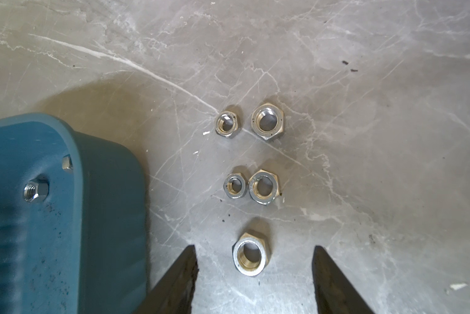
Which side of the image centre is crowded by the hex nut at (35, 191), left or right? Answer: Left
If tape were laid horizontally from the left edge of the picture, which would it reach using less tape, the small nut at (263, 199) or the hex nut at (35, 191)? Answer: The hex nut
